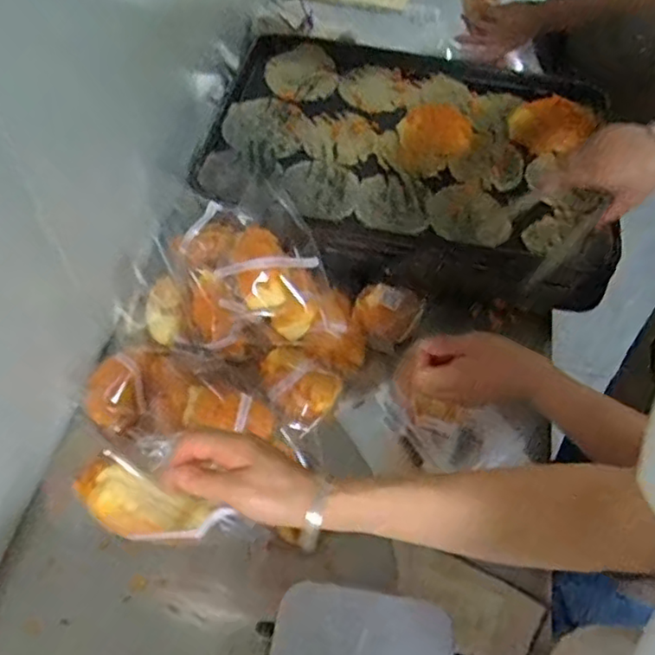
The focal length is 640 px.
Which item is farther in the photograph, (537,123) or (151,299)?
(537,123)

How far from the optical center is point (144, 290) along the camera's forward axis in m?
0.836

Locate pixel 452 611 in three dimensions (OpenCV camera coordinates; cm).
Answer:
(13.5, 30.6, 69.6)

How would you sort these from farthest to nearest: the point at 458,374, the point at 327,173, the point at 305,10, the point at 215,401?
the point at 305,10
the point at 327,173
the point at 215,401
the point at 458,374

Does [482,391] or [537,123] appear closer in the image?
[482,391]

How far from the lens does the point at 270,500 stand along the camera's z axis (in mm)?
483

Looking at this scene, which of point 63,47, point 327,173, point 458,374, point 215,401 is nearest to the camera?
point 458,374

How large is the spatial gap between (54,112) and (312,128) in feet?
1.499

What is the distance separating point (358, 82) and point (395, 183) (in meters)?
0.216

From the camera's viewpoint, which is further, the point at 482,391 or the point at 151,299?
the point at 151,299

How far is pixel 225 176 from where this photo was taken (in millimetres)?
884

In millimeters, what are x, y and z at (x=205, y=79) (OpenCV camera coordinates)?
(-208, -425, 1082)

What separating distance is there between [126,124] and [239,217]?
39.1cm

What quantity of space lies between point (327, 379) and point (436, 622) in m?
0.315

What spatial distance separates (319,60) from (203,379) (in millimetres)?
571

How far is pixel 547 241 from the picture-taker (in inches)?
34.60

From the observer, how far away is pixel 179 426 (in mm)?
749

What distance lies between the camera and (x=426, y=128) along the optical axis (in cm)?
89.0

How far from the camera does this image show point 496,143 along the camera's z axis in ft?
3.074

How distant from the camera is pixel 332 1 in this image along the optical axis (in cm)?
125.0

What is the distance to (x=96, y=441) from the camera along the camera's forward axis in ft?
2.481

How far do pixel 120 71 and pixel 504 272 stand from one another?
730 mm

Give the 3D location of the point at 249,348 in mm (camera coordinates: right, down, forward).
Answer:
(-96, 25, 793)
